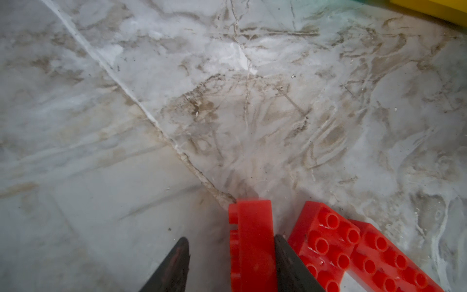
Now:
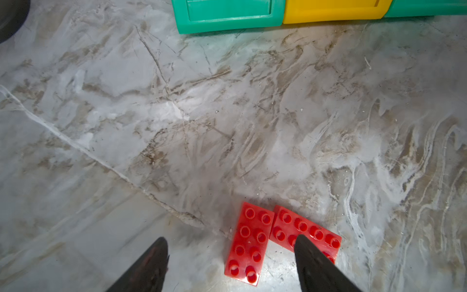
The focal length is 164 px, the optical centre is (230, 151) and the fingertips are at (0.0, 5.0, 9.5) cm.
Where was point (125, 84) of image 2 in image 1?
[183, 3]
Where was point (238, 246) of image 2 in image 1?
[309, 264]
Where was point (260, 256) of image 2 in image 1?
[336, 287]
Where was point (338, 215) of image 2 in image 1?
[423, 256]
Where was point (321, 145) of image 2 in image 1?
[413, 160]
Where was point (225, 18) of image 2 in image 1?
out of view
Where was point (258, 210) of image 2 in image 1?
[339, 219]
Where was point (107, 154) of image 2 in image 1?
[136, 81]
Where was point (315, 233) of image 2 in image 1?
[415, 276]
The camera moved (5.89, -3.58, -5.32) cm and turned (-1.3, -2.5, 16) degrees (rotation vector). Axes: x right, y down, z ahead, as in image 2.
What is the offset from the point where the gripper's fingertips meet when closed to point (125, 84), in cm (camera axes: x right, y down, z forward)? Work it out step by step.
Same point in image 1: (183, 3)
Lens distortion: small
Without the rotation = (183, 3) rotated by (1.3, 2.5, -16) degrees = (150, 17)
Disparity in y = 17 - 84 = -67 px
Pixels from centre = 17 - 151 = -134 px
Depth = (focal length × move down - pixels from centre × move ahead) / disparity = (164 × (-3.58) - (-134) × (-5.32)) / (-67) = (-587.12 - 712.88) / (-67) = -1300 / (-67) = 19.4 cm
Right of the camera ≈ -12.5 cm
Down from the camera ≈ -7.5 cm
From the fingertips = (right, down, depth) - fingertips = (-12.5, -7.5, 19.4) - (0.0, 5.0, 9.5) = (-12.5, -12.5, 9.9) cm
If I closed now, would that point be between the fingertips? no
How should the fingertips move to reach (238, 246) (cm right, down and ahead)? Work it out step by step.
Same point in image 1: (309, 264)
Lens distortion: small
Without the rotation = (309, 264) rotated by (1.3, 2.5, -16) degrees = (345, 234)
Disparity in x = 345 - 238 = 107 px
Pixels from centre = 345 - 230 = 115 px
Depth = (focal length × move right - pixels from centre × move ahead) / disparity = (164 × 5.89 - 115 × (-5.32)) / 107 = (965.96 - (-611.8)) / 107 = 1577.76 / 107 = 14.7 cm
Right of the camera ≈ 0.7 cm
Down from the camera ≈ 7.9 cm
From the fingertips = (right, down, depth) - fingertips = (0.7, 7.9, 14.7) - (0.0, 5.0, 9.5) = (0.7, 2.9, 5.2) cm
If I closed now, would that point be between the fingertips? no
